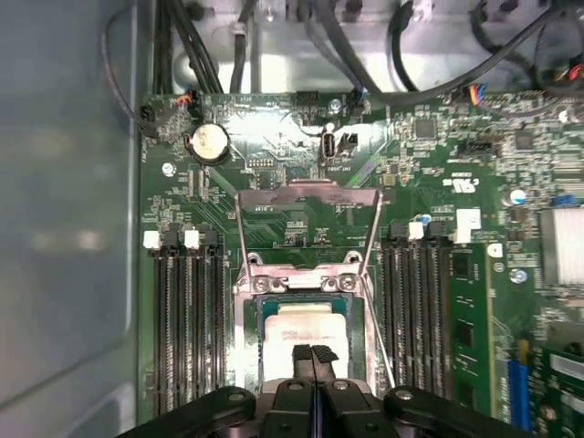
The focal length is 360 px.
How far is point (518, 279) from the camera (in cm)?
20.0
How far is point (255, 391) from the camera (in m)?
0.191
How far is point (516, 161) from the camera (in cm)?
20.7
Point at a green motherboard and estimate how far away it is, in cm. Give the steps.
Location: (463, 178)
Edges: (140, 257), (542, 257)
Span in the image = 542 - 140 = 402 px
True span ~ 22.5 cm
Distance from the camera = focal length * true span / span in the image = 360 * 22.5 / 402 = 20.1 cm
